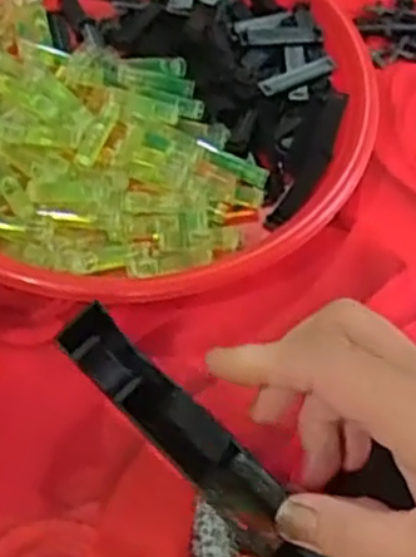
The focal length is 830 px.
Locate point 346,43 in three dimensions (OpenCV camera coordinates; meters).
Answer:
(0.075, -0.127, 0.456)

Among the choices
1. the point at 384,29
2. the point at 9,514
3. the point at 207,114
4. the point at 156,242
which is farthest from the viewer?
the point at 384,29

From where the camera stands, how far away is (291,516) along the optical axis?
0.285 metres

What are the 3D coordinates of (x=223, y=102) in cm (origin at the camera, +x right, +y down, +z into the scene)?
(0.9, -9.3, 44.9)

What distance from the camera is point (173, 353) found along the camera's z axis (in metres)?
0.385

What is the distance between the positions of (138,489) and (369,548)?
0.118 meters

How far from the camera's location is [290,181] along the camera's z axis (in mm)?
439

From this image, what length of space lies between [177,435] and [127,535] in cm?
4.9

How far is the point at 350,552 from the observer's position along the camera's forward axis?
27.2cm

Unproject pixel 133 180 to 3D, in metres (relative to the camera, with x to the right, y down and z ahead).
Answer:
(-0.036, -0.048, 0.414)

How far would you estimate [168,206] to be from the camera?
1.340ft

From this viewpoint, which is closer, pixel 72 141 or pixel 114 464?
pixel 114 464

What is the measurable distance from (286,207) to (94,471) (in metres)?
0.171

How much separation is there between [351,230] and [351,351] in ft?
0.493

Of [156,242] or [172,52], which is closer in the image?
[156,242]

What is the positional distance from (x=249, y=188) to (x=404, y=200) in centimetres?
8.2

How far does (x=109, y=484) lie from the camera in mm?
353

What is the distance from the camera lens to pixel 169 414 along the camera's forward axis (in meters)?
0.338

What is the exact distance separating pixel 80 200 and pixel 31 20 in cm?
13.9

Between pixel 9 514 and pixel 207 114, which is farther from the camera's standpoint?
pixel 207 114

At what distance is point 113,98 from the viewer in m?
0.443

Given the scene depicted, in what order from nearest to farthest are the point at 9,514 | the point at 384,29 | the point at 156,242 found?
the point at 9,514 → the point at 156,242 → the point at 384,29

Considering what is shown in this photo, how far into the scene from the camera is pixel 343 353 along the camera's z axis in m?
0.284
